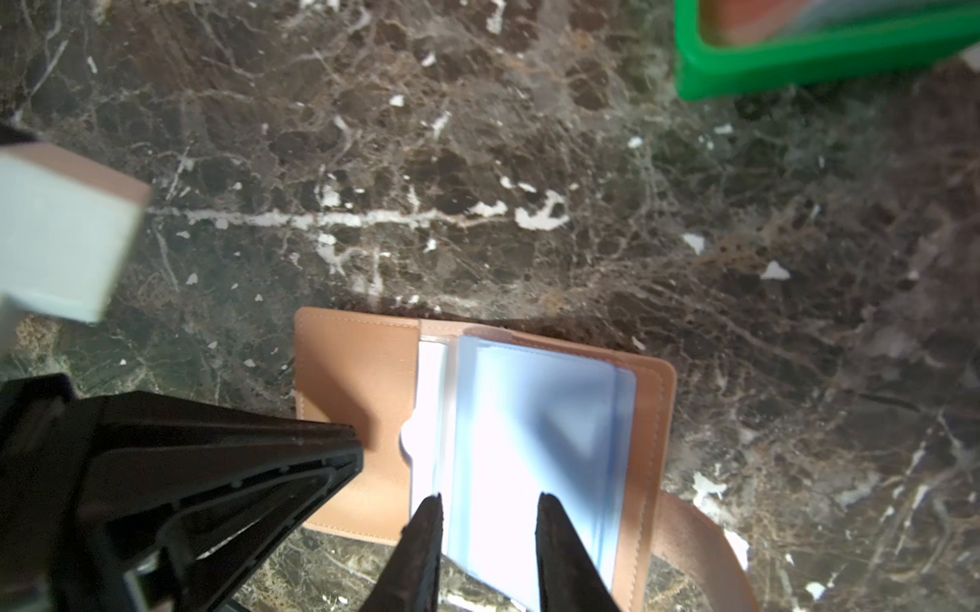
Direction to move the gripper sideways, away from the white card @ [426, 402]: right.
To line up with the light-blue credit card @ [535, 424], the gripper should sidestep right.
